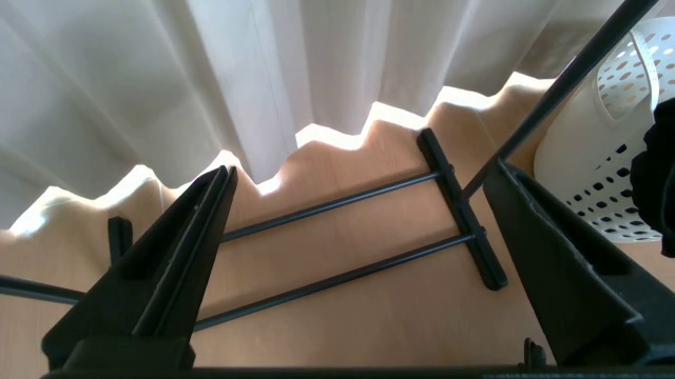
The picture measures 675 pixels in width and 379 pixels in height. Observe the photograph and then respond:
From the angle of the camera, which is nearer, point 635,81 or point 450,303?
point 635,81

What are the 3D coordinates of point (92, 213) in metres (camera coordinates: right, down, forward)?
(-0.580, 0.057, 0.817)

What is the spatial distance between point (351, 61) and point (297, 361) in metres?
0.586

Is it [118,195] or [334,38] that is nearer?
[334,38]

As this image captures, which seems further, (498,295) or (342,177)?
(342,177)

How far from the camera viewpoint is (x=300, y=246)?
779mm

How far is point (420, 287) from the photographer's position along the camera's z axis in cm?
73.9

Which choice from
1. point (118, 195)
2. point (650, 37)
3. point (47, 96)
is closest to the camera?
point (47, 96)

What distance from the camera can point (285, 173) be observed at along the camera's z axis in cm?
86.1

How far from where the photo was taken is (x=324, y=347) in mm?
689

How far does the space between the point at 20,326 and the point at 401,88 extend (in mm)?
973

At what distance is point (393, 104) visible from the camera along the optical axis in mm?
888

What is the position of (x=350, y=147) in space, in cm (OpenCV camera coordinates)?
(3.7, -10.7, 89.2)

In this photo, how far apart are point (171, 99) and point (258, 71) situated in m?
0.185

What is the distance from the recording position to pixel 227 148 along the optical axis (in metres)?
0.807

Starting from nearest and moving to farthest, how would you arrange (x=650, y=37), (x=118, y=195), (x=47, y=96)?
1. (x=47, y=96)
2. (x=650, y=37)
3. (x=118, y=195)

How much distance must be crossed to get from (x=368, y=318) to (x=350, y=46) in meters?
0.528

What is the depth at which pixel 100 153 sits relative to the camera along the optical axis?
0.712m

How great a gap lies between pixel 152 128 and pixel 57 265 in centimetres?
42.5

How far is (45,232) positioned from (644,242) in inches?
53.60

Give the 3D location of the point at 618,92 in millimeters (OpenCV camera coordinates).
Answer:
(468, -162, 572)

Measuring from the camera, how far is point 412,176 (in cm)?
84.9

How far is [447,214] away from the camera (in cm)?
81.2
